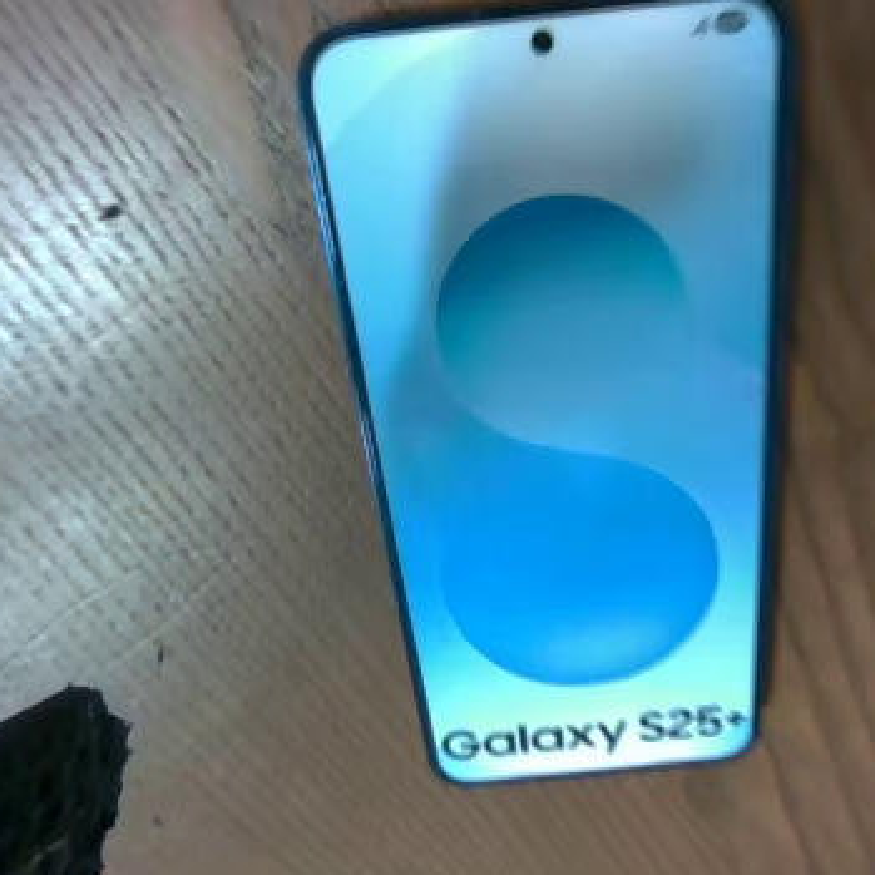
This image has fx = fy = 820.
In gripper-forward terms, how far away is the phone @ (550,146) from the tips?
6.8 cm
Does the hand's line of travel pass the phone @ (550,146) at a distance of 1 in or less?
nope
